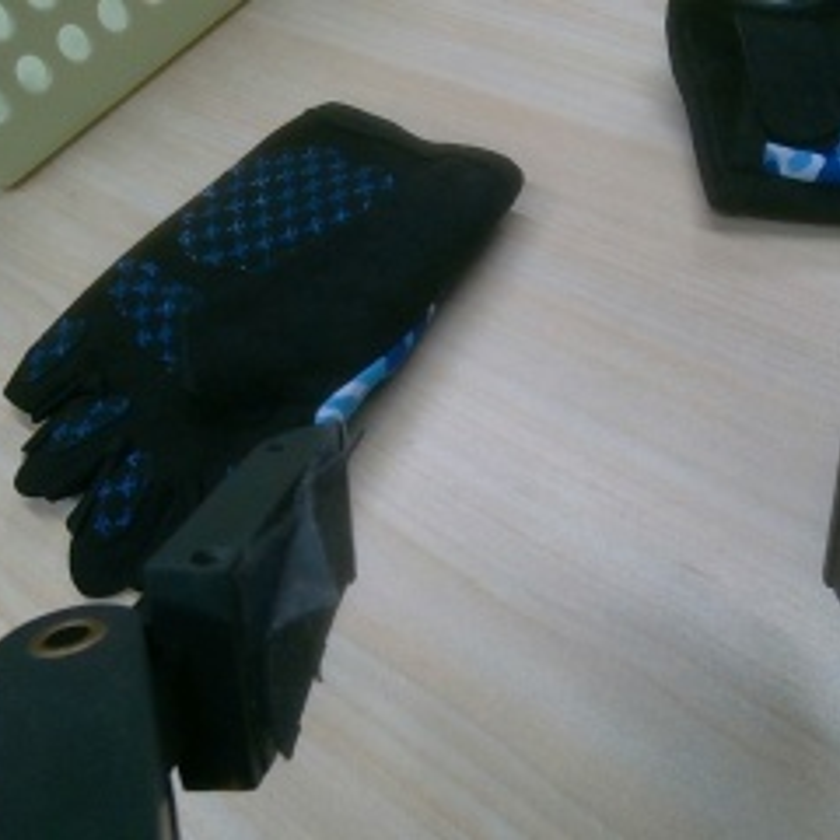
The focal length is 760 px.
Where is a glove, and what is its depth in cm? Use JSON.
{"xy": [229, 341], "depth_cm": 15.8}
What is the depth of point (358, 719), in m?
0.13
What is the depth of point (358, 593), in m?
0.14
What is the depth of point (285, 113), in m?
0.22
